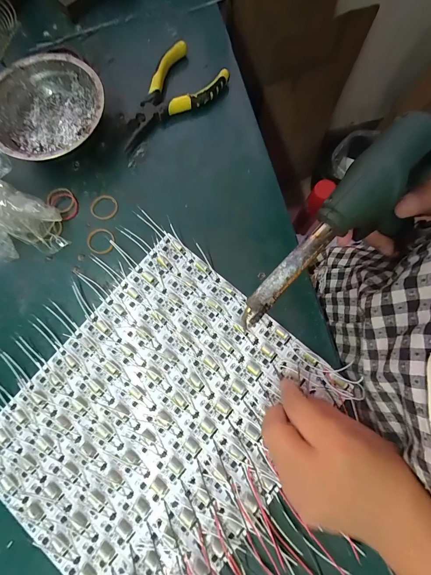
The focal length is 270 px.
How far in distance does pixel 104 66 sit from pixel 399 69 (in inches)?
31.78

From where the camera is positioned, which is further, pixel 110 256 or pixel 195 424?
pixel 110 256

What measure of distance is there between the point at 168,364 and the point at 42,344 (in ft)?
0.429

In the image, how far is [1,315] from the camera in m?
0.275

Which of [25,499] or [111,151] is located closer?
[25,499]

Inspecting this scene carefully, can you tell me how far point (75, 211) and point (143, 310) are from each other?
0.454 ft

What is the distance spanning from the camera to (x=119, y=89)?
322 millimetres

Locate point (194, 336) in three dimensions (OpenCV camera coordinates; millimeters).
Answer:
(-21, 50, 268)

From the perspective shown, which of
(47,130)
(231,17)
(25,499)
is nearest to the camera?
(25,499)

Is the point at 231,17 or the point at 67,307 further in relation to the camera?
the point at 231,17

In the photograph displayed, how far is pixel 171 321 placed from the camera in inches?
10.69

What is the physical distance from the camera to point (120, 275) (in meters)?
0.283

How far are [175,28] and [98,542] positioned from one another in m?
0.558

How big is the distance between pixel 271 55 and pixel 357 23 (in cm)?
17.8

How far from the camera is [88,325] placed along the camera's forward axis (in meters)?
0.273

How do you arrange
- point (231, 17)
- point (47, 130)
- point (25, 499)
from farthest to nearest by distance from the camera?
point (231, 17) > point (47, 130) > point (25, 499)

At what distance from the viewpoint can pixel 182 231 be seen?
0.291m

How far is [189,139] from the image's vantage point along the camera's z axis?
1.020 feet

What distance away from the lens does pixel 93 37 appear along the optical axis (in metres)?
0.334

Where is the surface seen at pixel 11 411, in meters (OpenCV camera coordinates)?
(-0.196, 0.119, 0.256)

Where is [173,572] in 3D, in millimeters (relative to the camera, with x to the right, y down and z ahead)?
(-36, 242, 226)

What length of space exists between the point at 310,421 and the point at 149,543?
18.3 cm

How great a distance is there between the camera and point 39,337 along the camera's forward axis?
0.890ft
